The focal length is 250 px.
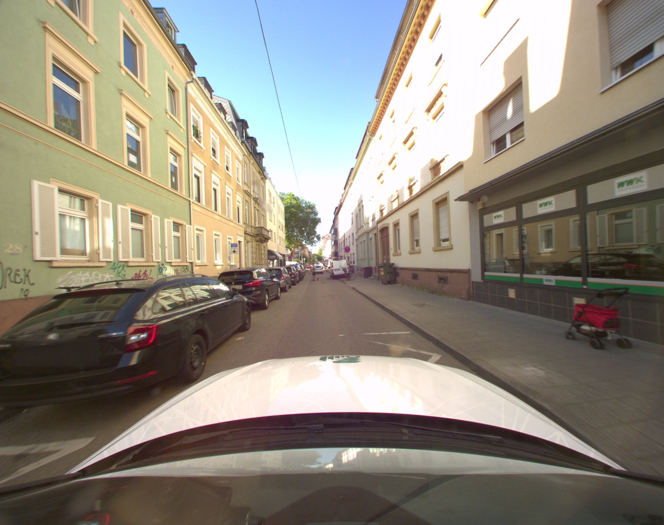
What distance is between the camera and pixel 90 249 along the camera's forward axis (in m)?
7.42

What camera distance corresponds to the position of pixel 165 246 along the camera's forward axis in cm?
1081

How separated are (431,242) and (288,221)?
190 feet

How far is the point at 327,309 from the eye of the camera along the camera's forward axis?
28.0 ft

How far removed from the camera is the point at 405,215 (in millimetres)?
13962

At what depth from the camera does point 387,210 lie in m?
17.4

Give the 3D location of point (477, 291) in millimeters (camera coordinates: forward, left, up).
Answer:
(7916, -4498, -971)

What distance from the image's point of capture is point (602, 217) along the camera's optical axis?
27.5ft

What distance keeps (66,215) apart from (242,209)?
15.9 m

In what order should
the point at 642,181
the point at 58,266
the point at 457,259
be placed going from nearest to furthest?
the point at 642,181
the point at 58,266
the point at 457,259

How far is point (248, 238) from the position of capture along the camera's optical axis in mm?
23837

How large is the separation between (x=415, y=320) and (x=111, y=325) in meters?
5.65

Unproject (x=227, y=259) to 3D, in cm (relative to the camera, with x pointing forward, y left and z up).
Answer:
(1816, 797, 14)

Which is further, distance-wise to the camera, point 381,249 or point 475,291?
point 381,249

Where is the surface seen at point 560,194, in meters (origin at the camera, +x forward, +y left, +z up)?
(5.12, -4.61, 1.34)

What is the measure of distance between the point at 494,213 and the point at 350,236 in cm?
3151

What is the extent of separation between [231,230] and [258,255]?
770 cm

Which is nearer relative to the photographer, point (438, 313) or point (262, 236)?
point (438, 313)

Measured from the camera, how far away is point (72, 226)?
700 cm

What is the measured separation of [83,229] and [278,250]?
3493 cm

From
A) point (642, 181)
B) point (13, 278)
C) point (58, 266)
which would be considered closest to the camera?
point (642, 181)

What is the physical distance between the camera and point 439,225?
10.5 meters

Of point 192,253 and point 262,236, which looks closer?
point 192,253
